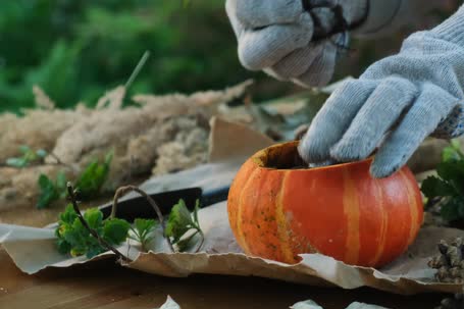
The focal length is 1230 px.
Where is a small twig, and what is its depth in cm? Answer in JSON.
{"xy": [90, 228], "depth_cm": 136.0}
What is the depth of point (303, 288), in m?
1.299
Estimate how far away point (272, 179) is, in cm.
130.7
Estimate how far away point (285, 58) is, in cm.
165.5
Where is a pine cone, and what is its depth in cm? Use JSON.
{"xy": [463, 262], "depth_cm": 122.9}
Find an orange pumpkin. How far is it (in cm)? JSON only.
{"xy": [321, 209], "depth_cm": 128.9}
